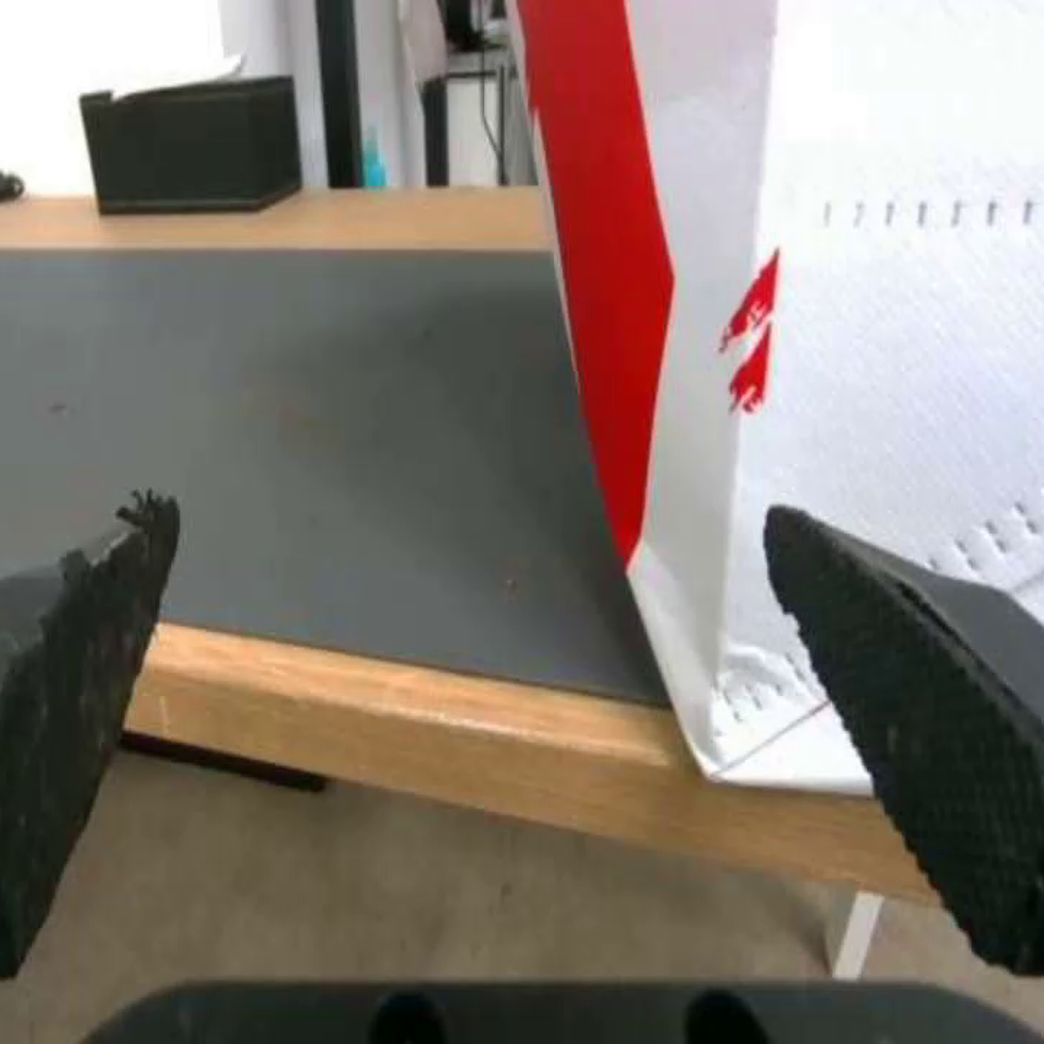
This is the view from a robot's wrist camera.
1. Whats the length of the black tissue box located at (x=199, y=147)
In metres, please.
0.229 m
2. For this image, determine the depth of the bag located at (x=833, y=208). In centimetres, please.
16.8 cm
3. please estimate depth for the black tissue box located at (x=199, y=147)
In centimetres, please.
75.4 cm
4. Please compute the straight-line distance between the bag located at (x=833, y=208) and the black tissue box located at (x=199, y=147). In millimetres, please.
716 mm
